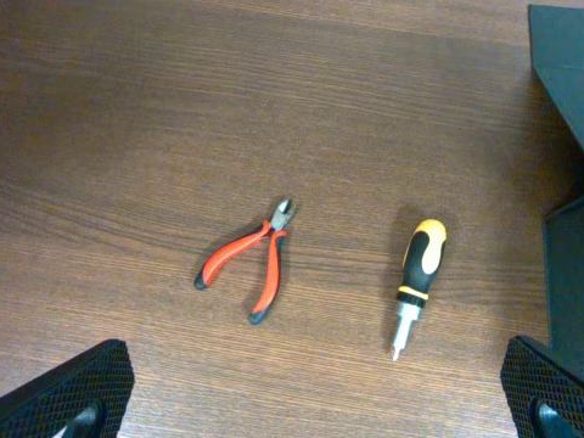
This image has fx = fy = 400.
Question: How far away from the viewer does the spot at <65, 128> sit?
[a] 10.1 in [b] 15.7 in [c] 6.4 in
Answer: b

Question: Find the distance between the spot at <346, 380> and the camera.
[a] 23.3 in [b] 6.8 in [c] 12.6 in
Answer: c

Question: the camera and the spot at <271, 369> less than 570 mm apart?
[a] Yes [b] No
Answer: a

